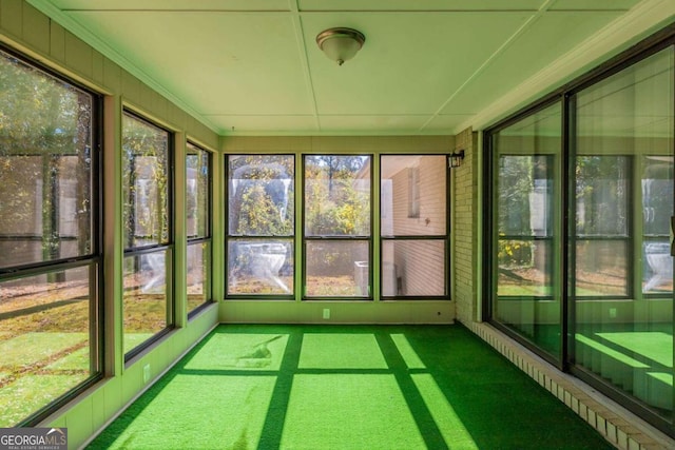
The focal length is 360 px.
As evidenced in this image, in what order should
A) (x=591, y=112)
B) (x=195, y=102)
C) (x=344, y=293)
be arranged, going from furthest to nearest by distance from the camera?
(x=344, y=293)
(x=195, y=102)
(x=591, y=112)

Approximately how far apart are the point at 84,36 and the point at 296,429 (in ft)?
9.63

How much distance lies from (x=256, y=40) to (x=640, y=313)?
3.07 metres

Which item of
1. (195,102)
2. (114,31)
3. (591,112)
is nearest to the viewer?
(114,31)

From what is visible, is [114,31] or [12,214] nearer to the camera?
[12,214]

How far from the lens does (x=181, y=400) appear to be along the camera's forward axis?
2.84 m

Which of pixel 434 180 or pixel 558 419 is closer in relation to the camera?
pixel 558 419

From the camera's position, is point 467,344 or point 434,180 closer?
point 467,344

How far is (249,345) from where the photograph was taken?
161 inches

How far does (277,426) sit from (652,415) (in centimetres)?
238

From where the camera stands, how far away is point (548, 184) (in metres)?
3.22

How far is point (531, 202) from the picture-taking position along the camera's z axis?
3480mm

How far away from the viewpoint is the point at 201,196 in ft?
15.1

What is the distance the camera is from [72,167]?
2338mm

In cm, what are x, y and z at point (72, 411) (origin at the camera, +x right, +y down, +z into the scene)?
(-163, 115, 221)

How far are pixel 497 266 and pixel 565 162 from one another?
155 centimetres

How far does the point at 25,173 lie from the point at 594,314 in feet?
12.6

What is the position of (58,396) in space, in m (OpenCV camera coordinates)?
(-1.72, 1.06, 2.22)

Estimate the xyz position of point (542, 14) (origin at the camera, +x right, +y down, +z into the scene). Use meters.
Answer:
(1.20, -1.24, 2.11)

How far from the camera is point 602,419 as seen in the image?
2.36 metres

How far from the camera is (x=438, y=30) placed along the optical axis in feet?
7.47

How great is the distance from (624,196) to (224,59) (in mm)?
2999

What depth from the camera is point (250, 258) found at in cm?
500
